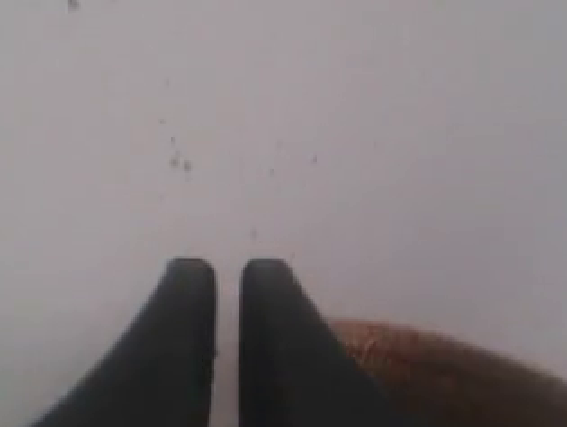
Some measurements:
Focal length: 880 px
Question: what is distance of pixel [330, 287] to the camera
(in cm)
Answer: Close to 65.5 cm.

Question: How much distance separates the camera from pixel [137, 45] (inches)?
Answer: Roughly 23.2 in.

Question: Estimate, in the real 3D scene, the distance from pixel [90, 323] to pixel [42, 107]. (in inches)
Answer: My estimate is 6.2 in.

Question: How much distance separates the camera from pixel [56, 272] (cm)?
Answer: Its depth is about 62.0 cm.

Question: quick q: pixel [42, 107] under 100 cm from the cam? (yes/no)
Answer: yes

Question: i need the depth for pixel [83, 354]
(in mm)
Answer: 638 mm, roughly.

